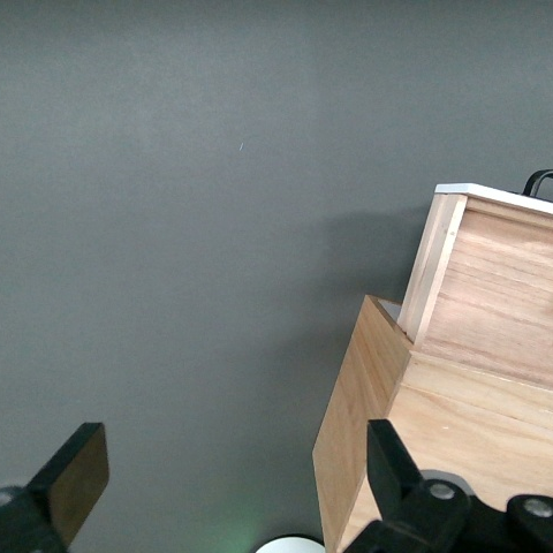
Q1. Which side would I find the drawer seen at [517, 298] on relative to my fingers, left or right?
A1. right

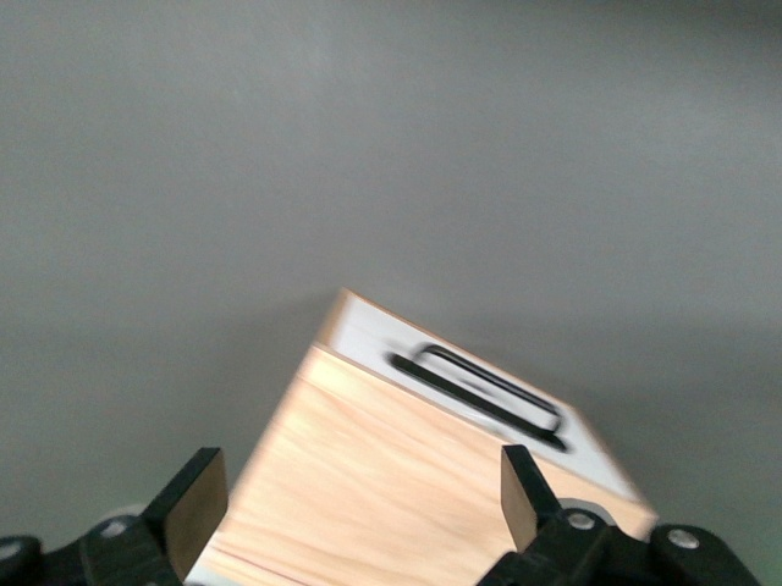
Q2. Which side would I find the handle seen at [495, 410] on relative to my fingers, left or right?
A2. right

